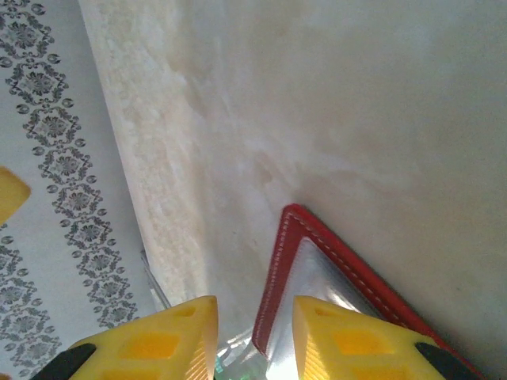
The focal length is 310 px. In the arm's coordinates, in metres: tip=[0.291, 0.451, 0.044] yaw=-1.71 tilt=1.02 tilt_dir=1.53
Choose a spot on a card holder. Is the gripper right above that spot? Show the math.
Card holder: at (329, 241)
Spot straight below the gripper: (321, 276)
Offset right in the image ≈ 0.000 m
Offset up in the image ≈ 0.014 m
Image right, in the arm's axes = (cos(yaw), sin(yaw)) = (cos(-1.71), sin(-1.71)) = (-0.139, -0.990)
Image up, in the arm's axes = (-sin(yaw), cos(yaw)) = (0.990, -0.139)
Move = offset right · image right + offset up · image up = 0.000 · (-0.139, -0.990) + 0.014 · (0.990, -0.139) = (0.014, -0.002) m
New position = tip + move = (0.291, 0.451) + (0.014, -0.002) = (0.305, 0.449) m
Distance to move = √(0.014² + (-0.002)²) = 0.014 m
Lined up (within 0.02 m)? 0.014 < 0.02, so yes
